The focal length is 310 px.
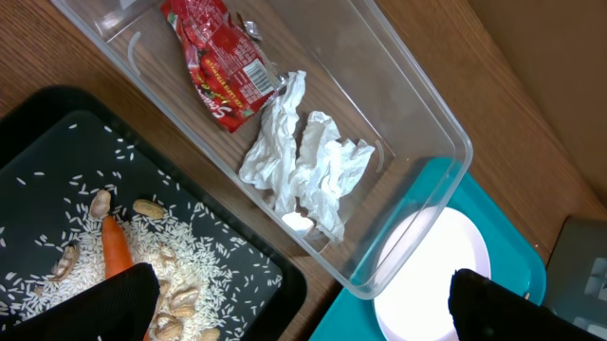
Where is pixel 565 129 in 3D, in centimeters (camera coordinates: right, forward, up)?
(42.6, 49.7, 6.9)

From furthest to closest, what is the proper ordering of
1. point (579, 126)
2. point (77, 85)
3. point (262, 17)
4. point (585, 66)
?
point (579, 126)
point (585, 66)
point (262, 17)
point (77, 85)

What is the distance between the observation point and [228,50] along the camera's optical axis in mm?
280

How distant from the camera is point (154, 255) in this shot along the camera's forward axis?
0.270 m

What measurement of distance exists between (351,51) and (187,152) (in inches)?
7.34

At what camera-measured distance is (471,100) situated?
44.0cm

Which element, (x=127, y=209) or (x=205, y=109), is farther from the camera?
(x=205, y=109)

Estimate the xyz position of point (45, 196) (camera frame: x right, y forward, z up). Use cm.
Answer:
(-20.7, 24.4, -2.0)

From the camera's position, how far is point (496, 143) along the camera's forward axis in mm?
457

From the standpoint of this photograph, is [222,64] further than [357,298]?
No

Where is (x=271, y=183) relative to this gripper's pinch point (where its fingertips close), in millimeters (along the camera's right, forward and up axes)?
(-31, 207, 22)

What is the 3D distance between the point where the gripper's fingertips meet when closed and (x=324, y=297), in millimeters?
268

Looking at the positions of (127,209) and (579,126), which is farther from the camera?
(579,126)

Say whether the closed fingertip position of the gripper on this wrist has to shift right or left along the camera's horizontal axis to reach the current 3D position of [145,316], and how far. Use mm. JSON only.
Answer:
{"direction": "left", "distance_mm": 46}

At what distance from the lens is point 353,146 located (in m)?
0.330

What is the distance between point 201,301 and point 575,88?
56.7cm

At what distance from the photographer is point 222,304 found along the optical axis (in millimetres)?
295

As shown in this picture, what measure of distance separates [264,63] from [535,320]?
26.8 cm

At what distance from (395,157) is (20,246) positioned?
0.373 meters

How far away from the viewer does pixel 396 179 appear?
1.254 ft

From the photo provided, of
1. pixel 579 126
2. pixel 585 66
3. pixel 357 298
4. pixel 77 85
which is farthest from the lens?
pixel 579 126

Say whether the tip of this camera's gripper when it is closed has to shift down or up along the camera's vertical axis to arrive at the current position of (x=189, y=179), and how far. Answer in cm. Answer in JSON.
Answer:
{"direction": "up", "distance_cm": 2.6}

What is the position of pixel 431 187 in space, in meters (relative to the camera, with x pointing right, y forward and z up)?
(0.165, 0.400, -0.020)

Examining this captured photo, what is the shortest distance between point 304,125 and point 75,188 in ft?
0.709

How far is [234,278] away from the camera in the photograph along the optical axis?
30.1cm

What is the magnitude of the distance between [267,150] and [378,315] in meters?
0.226

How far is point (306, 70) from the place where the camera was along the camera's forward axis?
0.338 meters
